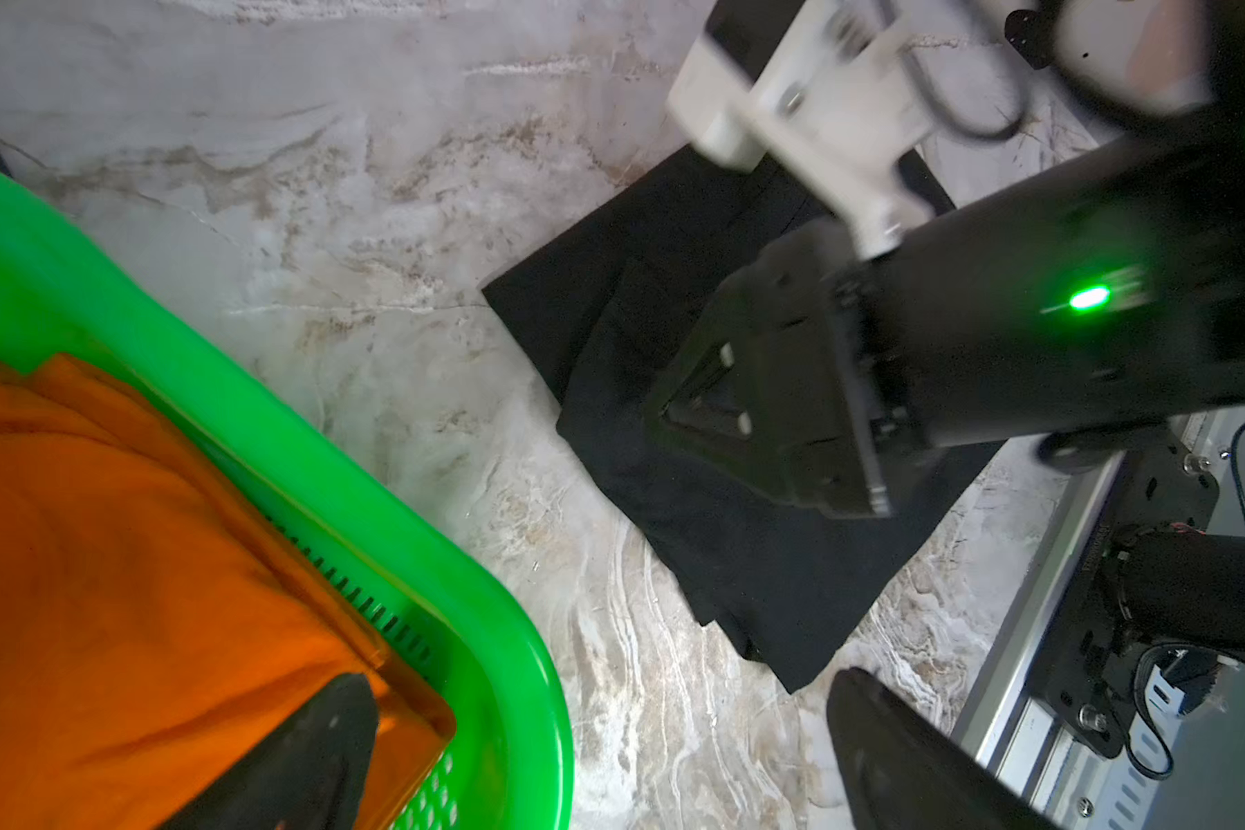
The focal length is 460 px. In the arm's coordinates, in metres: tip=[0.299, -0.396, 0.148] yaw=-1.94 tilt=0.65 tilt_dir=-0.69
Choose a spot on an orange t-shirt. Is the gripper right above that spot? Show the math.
Orange t-shirt: pixel (150, 629)
Going straight down, the gripper lands at: (543, 583)
Gap right in the image ≈ -0.143 m
Gap up in the image ≈ -0.006 m
Image right, in the arm's axes = (cos(yaw), sin(yaw)) = (cos(-1.94), sin(-1.94)) = (-0.361, -0.933)
Image up, in the arm's axes = (-sin(yaw), cos(yaw)) = (0.933, -0.361)
Move = gap right * image right + gap up * image up = -0.143 * (-0.361, -0.933) + (-0.006) * (0.933, -0.361) = (0.046, 0.136) m
Goal = tip + move = (0.299, -0.396) + (0.046, 0.136) = (0.345, -0.260) m
Distance to move = sqrt(0.046^2 + 0.136^2) = 0.144 m
Lined up (within 0.02 m)? 0.144 >= 0.02, so no
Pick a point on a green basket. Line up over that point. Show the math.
Green basket: pixel (491, 664)
Going straight down, the gripper lands at: (543, 583)
Gap right in the image ≈ -0.022 m
Gap up in the image ≈ -0.014 m
Image right, in the arm's axes = (cos(yaw), sin(yaw)) = (cos(-1.94), sin(-1.94)) = (-0.361, -0.933)
Image up, in the arm's axes = (-sin(yaw), cos(yaw)) = (0.933, -0.361)
Move = gap right * image right + gap up * image up = -0.022 * (-0.361, -0.933) + (-0.014) * (0.933, -0.361) = (-0.005, 0.026) m
Goal = tip + move = (0.299, -0.396) + (-0.005, 0.026) = (0.294, -0.370) m
Distance to move = sqrt((-0.005)^2 + 0.026^2) = 0.026 m
Lined up to begin with (within 0.02 m)? 0.026 >= 0.02, so no
